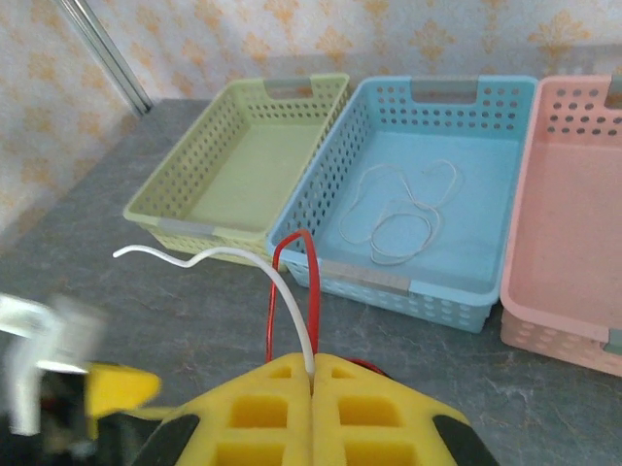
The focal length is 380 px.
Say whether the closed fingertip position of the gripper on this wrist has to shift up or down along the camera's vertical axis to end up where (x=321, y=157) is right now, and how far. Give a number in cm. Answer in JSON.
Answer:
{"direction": "up", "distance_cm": 11.7}

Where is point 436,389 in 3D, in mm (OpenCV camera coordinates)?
(104, 137, 322)

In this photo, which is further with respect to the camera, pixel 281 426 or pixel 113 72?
pixel 113 72

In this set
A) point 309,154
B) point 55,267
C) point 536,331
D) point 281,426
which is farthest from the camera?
point 55,267

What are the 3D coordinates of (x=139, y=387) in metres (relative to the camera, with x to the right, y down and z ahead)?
(-0.151, 0.136, 0.324)

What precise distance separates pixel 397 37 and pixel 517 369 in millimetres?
429

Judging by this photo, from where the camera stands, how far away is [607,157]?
1.374 ft

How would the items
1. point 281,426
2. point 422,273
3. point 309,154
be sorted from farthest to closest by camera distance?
point 309,154 → point 422,273 → point 281,426

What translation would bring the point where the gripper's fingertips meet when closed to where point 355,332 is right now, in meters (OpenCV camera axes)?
(0.039, 0.066, 0.281)

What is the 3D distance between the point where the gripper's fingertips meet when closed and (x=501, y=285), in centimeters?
22.9

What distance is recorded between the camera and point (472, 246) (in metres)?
0.395

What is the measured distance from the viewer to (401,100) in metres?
0.500

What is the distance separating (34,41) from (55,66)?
0.156 ft

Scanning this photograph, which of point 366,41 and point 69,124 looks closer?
point 366,41

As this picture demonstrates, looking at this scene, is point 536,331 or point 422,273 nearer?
point 536,331

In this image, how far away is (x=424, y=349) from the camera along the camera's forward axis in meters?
0.346

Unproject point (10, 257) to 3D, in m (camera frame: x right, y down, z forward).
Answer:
(-0.491, 0.045, 0.606)

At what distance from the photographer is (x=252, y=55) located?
2.090ft

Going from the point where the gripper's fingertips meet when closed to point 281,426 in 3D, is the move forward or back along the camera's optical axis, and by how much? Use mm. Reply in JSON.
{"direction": "back", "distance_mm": 22}

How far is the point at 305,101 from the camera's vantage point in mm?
576

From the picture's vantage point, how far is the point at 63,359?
0.750ft

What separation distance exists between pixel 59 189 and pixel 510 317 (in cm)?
81.4

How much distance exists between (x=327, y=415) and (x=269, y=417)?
0.015 meters

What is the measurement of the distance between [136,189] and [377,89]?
1.373ft

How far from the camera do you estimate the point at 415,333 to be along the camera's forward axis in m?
0.358

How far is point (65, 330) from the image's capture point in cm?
22.9

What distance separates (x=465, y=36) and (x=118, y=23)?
2.060ft
